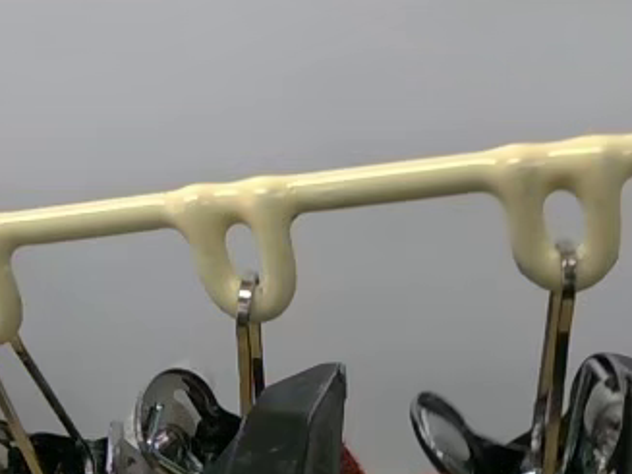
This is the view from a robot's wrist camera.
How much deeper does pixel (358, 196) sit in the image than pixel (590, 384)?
28 millimeters.
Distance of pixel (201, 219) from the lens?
127 millimeters.
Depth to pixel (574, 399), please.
100 millimeters.
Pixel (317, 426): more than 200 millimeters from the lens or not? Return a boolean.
False
